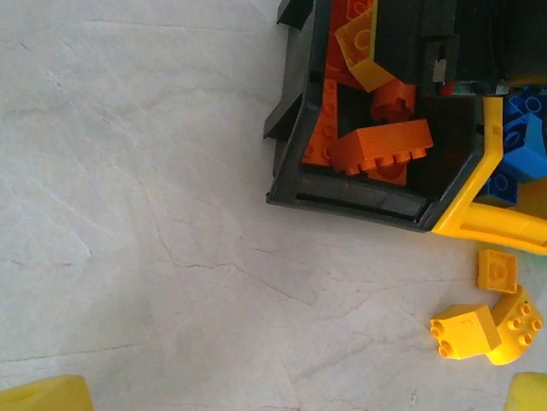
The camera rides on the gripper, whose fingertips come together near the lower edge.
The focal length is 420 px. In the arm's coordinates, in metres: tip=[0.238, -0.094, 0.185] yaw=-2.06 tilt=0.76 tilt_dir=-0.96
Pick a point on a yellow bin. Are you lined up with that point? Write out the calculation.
Yellow bin: pixel (502, 222)
Where the gripper would land if it went straight down: (181, 353)
Offset right in the image ~ 0.213 m
Offset up in the image ~ 0.087 m
Image right, in the arm's axes = (cos(yaw), sin(yaw)) = (cos(-2.06), sin(-2.06)) = (-0.470, -0.883)
Image up, in the arm's axes = (-sin(yaw), cos(yaw)) = (0.883, -0.470)
Move = offset right * image right + offset up * image up = 0.213 * (-0.470, -0.883) + 0.087 * (0.883, -0.470) = (-0.023, -0.229) m
Goal = tip + move = (0.238, -0.094) + (-0.023, -0.229) = (0.215, -0.323) m
Length of the move = sqrt((-0.023)**2 + (-0.229)**2) = 0.230 m
Lined up (within 0.02 m)? 0.230 >= 0.02, so no
